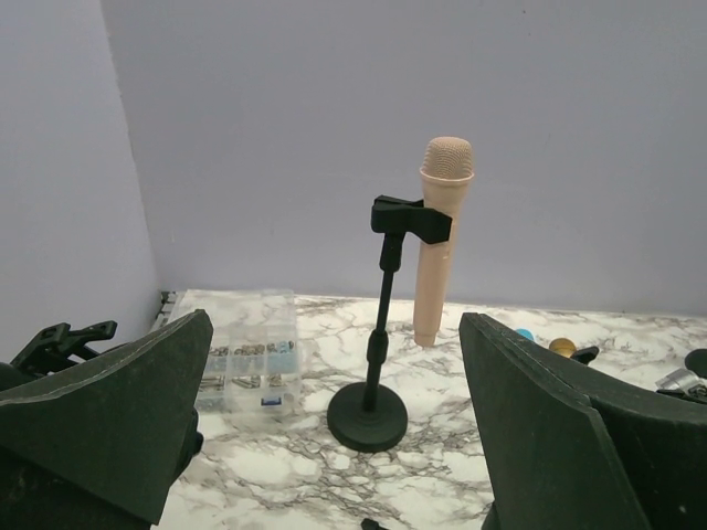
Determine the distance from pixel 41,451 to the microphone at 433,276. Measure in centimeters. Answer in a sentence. That's roughly 40.2 centimetres.
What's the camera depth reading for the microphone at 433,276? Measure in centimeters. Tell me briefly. Estimated at 45.0 centimetres.
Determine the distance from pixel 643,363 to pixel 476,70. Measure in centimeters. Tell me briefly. ~56.3 centimetres
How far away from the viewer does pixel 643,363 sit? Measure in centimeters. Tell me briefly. 73.4 centimetres or so.
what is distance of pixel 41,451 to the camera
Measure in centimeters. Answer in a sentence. It's 7.1 centimetres away.
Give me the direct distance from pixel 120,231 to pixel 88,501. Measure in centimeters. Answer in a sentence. I get 65.7 centimetres.
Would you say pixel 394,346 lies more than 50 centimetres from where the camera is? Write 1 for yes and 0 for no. 1
